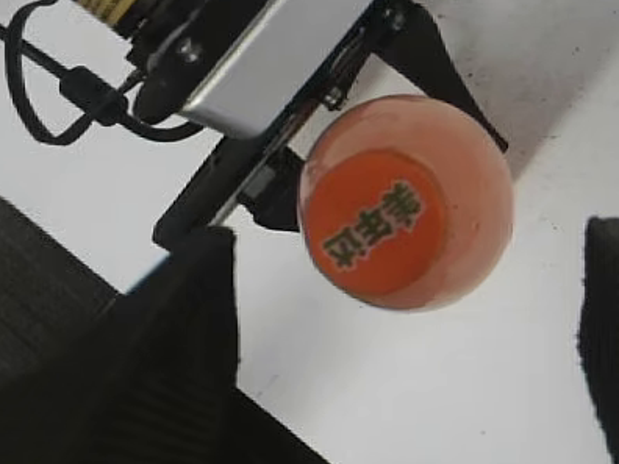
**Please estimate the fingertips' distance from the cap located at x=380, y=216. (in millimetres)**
33

